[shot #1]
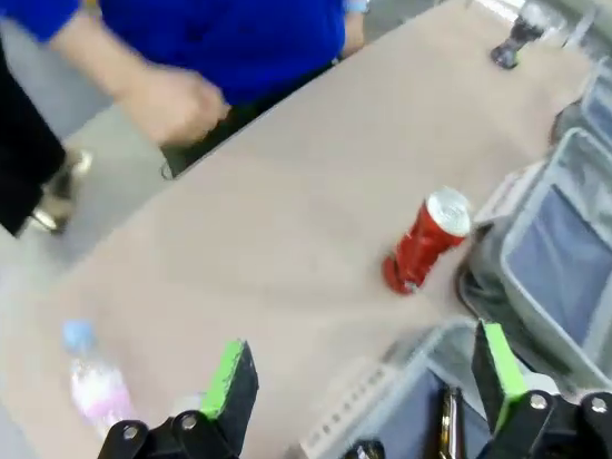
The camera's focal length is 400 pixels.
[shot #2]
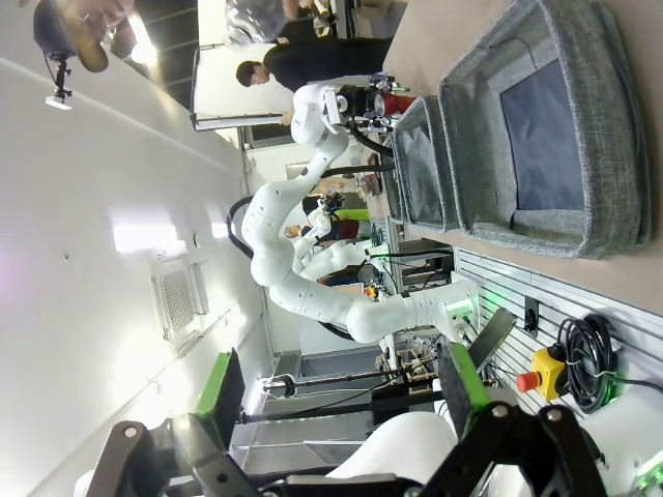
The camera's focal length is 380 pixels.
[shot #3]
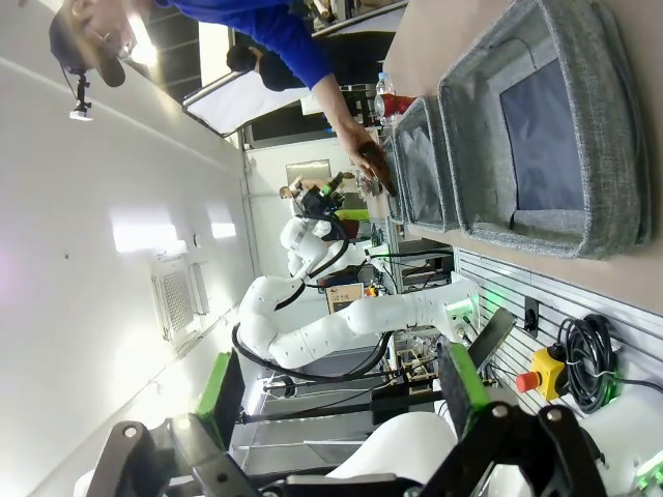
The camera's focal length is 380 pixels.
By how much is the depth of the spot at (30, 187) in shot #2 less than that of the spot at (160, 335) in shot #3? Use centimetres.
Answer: 123.7 centimetres
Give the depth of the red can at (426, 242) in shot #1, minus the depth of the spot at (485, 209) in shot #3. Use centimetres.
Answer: -14.1 centimetres
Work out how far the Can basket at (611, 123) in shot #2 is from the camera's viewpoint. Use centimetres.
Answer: 20.9 centimetres
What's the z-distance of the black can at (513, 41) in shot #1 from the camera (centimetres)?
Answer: 58.2 centimetres
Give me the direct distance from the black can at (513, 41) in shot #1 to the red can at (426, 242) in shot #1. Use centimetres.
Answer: 47.6 centimetres
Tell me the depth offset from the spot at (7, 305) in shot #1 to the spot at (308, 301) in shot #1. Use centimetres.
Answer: -74.5 centimetres
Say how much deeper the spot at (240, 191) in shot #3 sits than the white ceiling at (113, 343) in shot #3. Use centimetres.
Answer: 378.1 centimetres
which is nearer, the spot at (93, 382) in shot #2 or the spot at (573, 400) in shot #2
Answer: the spot at (573, 400) in shot #2
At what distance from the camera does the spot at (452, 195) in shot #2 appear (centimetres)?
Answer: 53.4 centimetres
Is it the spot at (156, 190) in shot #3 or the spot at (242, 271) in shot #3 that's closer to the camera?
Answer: the spot at (156, 190) in shot #3
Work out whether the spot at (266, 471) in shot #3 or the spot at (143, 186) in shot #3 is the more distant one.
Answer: the spot at (266, 471) in shot #3
